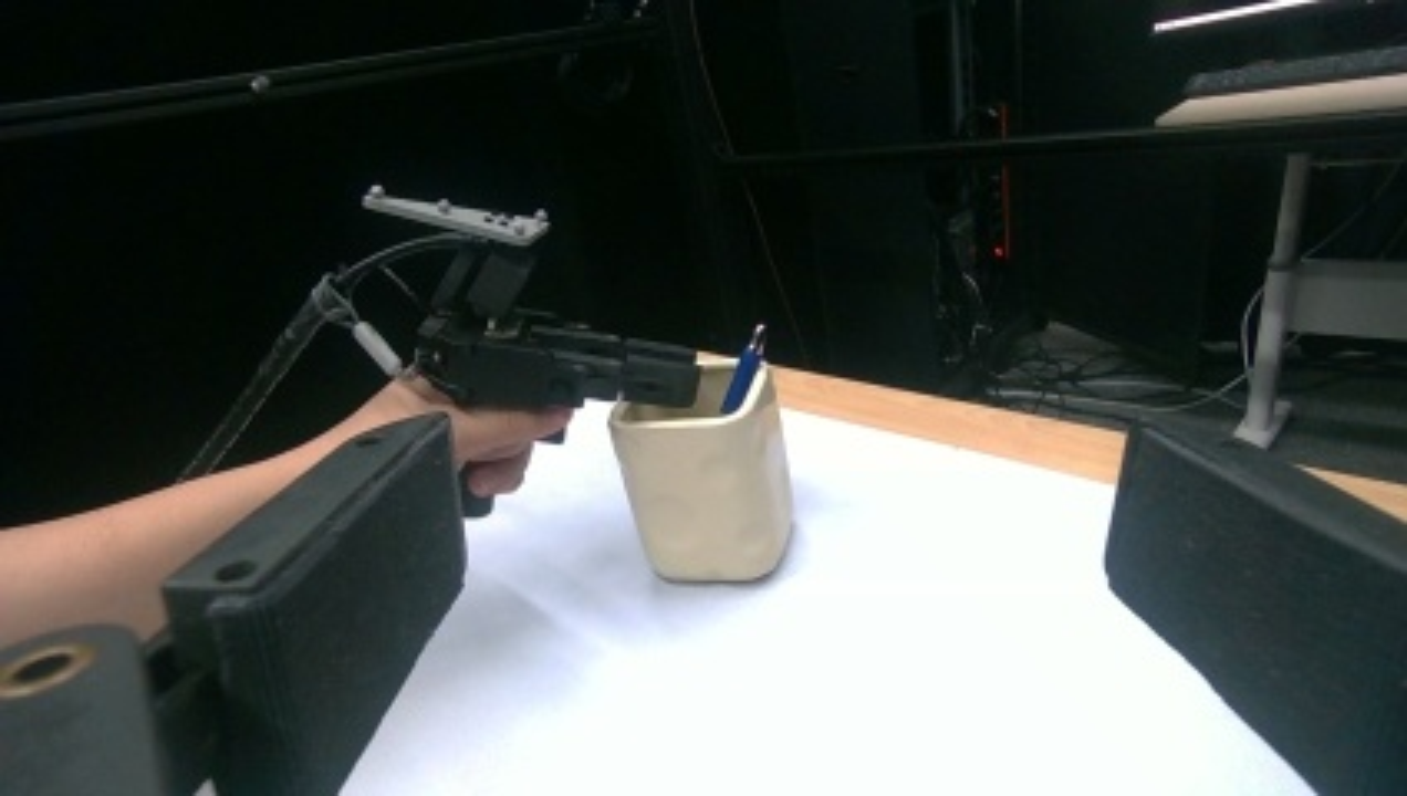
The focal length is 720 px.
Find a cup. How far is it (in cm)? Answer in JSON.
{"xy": [701, 456], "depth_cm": 36.9}
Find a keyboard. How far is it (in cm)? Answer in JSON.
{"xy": [1368, 61], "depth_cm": 107.7}
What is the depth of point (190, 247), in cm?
101.3
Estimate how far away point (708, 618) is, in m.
0.390
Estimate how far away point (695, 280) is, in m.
1.679
